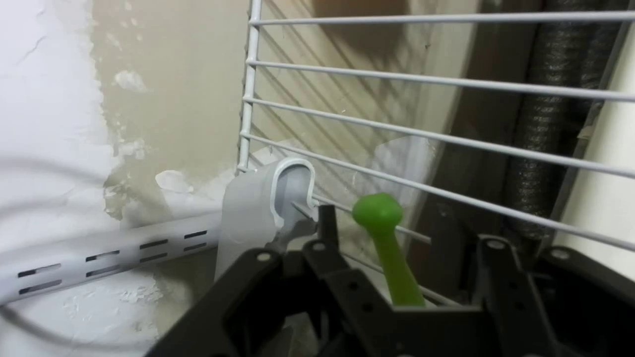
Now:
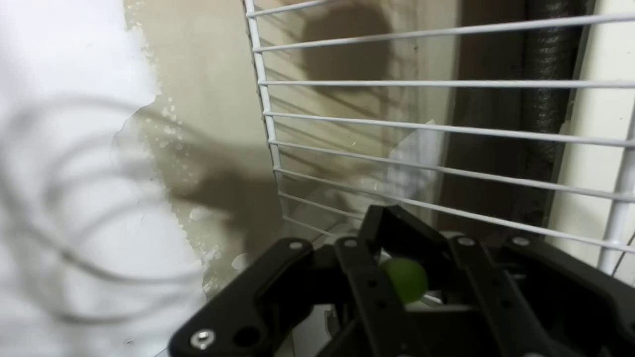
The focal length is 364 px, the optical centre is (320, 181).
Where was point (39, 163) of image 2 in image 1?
out of view
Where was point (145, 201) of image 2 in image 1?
[59, 19]
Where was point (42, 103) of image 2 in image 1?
out of view
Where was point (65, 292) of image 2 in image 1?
out of view
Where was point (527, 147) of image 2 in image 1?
[504, 216]
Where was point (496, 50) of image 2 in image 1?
[495, 101]
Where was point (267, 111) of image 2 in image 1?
out of view
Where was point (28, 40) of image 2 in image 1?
out of view
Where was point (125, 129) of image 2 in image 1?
out of view
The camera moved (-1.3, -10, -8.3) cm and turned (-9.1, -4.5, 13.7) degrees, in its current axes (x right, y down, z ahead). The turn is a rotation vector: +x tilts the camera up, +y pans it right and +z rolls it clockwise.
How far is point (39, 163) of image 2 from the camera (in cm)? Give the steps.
Match in image 1: out of view, so can't triangulate
Depth ≈ 22.7 cm
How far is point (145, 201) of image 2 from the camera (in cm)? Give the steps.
Match in image 1: (59, 19)
Lens distortion: small
Without the rotation = (59, 19) rotated by (9.1, 4.5, -13.7) degrees = (46, 23)
Disparity in y = 23 − 201 = -178 px
Pixels from centre = 23 − 181 = -158 px
Depth = (focal length × move down − pixels from centre × move ahead) ÷ disparity = (364 × (-10) − (-158) × (-8.3)) ÷ (-178) = (-3640 − 1311.4) ÷ (-178) = -4951.4 ÷ (-178) = 27.8 cm
